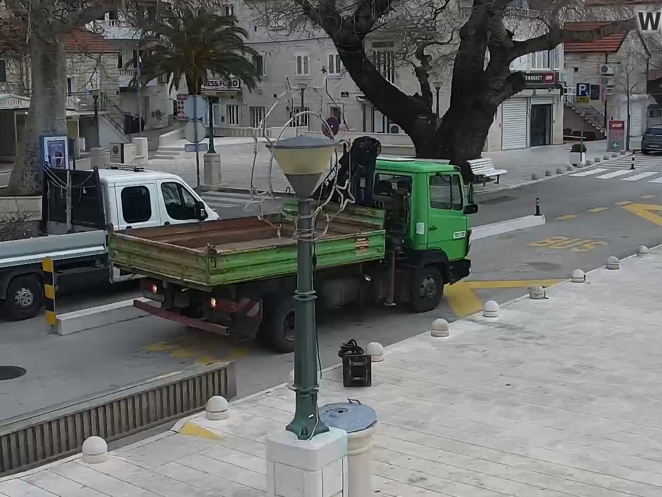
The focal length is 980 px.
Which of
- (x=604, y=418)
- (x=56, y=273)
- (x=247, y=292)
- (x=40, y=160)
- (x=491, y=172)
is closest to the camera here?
(x=604, y=418)

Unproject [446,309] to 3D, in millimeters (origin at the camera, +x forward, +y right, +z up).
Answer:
(16301, 1910, -1008)

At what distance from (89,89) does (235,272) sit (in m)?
43.7

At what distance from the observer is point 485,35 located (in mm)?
28784

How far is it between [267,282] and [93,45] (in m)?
40.2

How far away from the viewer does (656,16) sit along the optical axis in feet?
133

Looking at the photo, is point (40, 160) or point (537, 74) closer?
point (40, 160)

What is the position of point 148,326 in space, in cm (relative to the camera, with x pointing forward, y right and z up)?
(1504, -283, -120)

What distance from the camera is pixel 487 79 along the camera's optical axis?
1162 inches

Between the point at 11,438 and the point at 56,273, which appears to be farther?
the point at 56,273

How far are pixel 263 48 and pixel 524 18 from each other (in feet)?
92.2

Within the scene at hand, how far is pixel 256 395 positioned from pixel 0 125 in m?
35.7

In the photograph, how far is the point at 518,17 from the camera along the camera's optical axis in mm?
34776

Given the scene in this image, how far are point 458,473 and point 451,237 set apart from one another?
751cm

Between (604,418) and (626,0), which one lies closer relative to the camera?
(604,418)

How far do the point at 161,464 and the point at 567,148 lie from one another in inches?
1832

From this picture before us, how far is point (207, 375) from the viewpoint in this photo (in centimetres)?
1063

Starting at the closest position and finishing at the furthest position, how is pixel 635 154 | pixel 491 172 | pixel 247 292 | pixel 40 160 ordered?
pixel 247 292
pixel 40 160
pixel 491 172
pixel 635 154

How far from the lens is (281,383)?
11988mm

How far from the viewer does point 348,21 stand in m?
28.1

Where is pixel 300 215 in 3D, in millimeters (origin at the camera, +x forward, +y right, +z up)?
(6956, -217, 234)

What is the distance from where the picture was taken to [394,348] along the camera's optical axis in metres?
13.0

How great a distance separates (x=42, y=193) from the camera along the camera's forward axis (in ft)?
55.3
